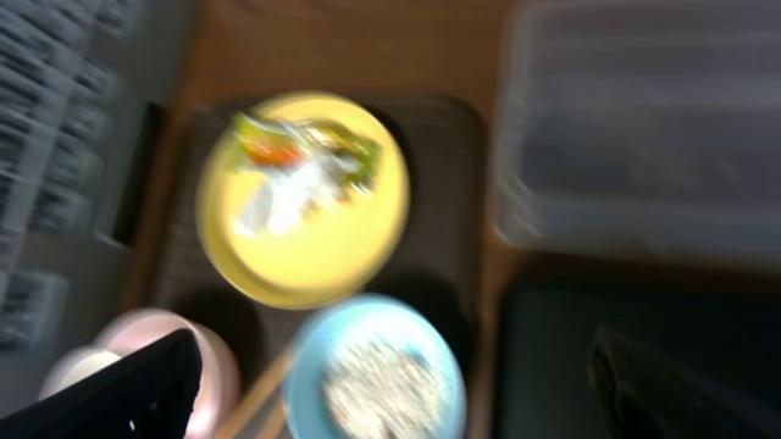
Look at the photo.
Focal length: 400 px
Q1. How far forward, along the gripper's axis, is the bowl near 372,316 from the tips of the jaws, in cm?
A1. 16.9 cm

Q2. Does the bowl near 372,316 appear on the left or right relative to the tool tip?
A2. left

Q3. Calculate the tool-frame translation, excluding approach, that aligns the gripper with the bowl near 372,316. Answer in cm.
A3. left 1.2 cm / down 12.1 cm

